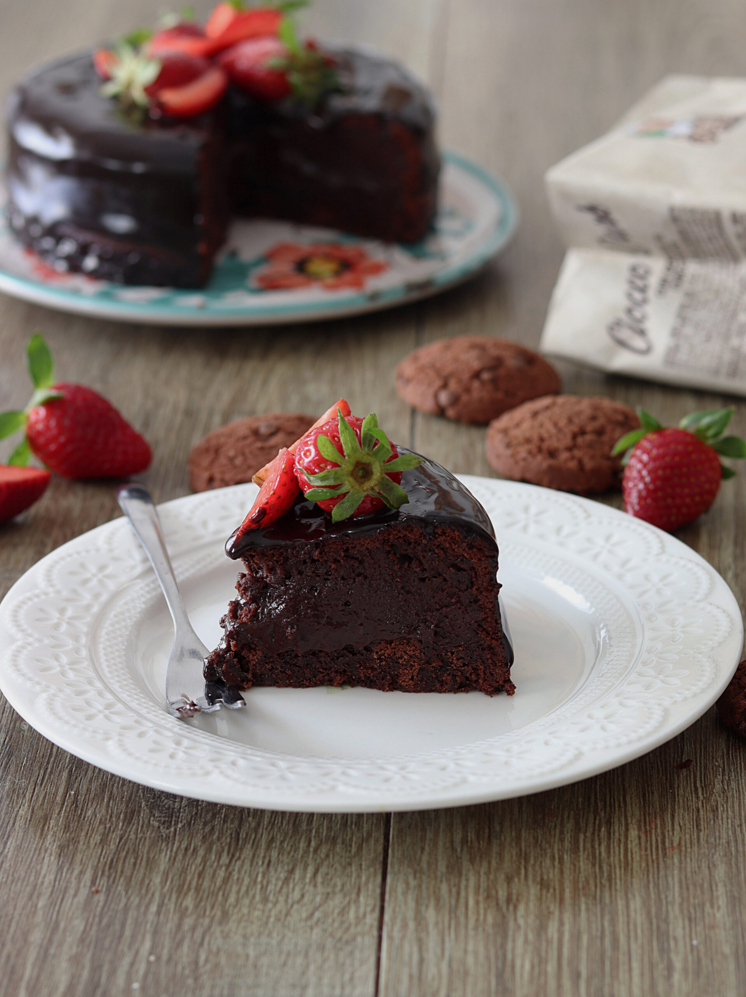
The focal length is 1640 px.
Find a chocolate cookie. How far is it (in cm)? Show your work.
Position in the image: (474, 378)
Edge pixels: (396, 380), (558, 376)
Apparent span = √((558 - 396)² + (380 - 376)²) = 162 px
Real span ≈ 6.5 cm
Distance from the camera = focal length × real span / apparent span = 1640 × 6.5 / 162 = 65.8 cm
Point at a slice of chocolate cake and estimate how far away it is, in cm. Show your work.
Position in the image: (370, 596)
Edge pixels: (224, 617), (496, 578)
Apparent span = √((496 - 224)² + (617 - 578)²) = 275 px
Real span ≈ 8.2 cm
Distance from the camera = focal length × real span / apparent span = 1640 × 8.2 / 275 = 48.9 cm
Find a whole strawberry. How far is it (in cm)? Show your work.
Position in the image: (351, 467)
Edge pixels: (295, 451), (406, 492)
Apparent span = √((406 - 295)² + (492 - 451)²) = 118 px
Real span ≈ 3.4 cm
Distance from the camera = focal length × real span / apparent span = 1640 × 3.4 / 118 = 47.3 cm
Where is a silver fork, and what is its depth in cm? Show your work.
Position in the image: (185, 636)
Edge pixels: (132, 485), (206, 712)
Apparent span = √((206 - 132)² + (712 - 485)²) = 239 px
Real span ≈ 7.2 cm
Distance from the camera = focal length × real span / apparent span = 1640 × 7.2 / 239 = 49.4 cm
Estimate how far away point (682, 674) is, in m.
0.458
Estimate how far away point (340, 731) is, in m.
0.469
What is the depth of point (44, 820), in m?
0.451
